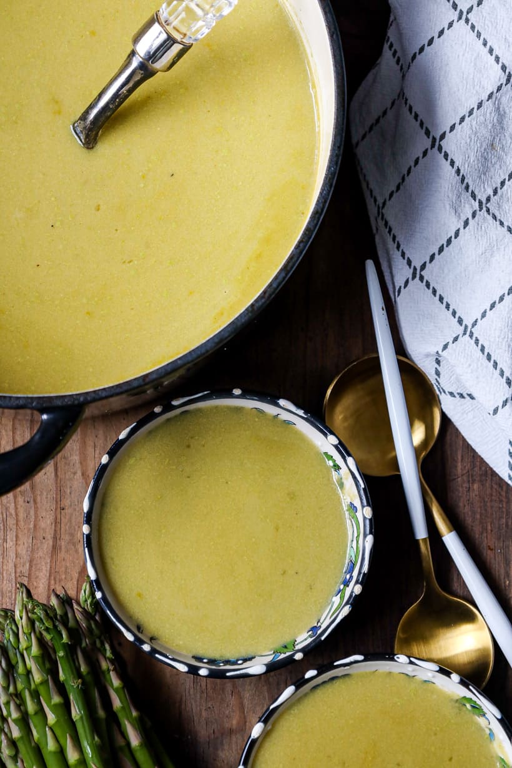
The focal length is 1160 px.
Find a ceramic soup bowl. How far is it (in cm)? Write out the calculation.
Location: (228, 531)
Endpoints: (87, 564), (366, 497)
Size in pixels = sqrt((366 - 87)^2 + (564 - 497)^2) = 287 px
Physical size: about 14.0 cm
Distance from the camera = focal length * physical size / size in pixels = 1160 * 14.0 / 287 = 56.6 cm
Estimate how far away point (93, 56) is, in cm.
53.0
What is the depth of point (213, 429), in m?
0.574
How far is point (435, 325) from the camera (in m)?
0.560
